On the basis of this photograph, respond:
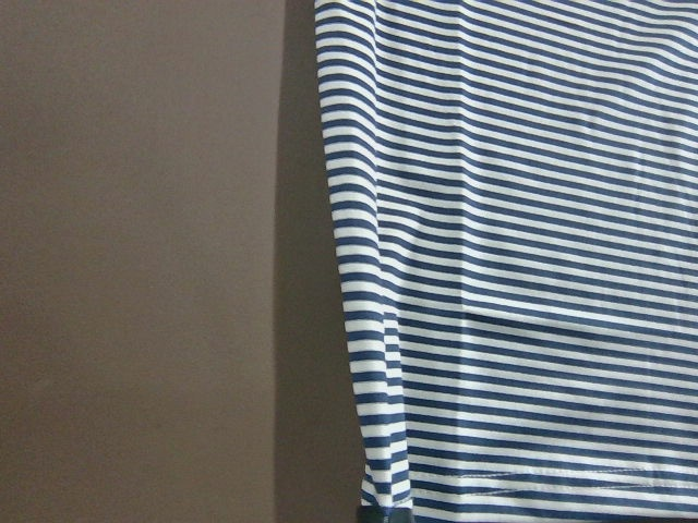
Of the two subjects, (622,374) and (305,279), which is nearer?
(305,279)

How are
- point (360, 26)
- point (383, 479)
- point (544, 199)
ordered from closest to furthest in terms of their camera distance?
point (383, 479) < point (360, 26) < point (544, 199)

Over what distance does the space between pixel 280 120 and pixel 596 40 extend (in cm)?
16.5

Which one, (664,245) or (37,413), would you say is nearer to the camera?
(37,413)

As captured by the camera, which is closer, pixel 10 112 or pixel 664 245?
pixel 10 112

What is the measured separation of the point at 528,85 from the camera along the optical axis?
0.240 metres

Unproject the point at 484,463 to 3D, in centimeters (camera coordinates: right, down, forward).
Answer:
(5.5, 8.1, 20.7)

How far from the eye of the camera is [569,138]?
240 millimetres

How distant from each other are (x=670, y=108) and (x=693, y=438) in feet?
0.527

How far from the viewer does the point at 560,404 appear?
0.218 metres

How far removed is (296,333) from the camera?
0.654 feet

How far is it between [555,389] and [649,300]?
2.57 inches

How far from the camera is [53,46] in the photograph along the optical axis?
0.643ft

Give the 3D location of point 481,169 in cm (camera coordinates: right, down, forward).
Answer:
(5.9, -4.3, 22.7)

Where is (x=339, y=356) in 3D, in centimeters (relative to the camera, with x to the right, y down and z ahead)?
(-0.4, 3.7, 20.2)

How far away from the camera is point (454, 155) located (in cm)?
22.5

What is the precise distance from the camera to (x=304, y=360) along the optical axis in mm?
199

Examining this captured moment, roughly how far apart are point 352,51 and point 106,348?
14.7 centimetres

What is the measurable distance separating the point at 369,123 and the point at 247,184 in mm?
54

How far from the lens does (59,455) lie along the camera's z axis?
0.577ft

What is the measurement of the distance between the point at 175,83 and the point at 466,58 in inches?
5.13

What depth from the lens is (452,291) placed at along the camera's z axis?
21.6 centimetres

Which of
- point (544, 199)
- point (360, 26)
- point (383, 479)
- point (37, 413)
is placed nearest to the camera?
point (383, 479)
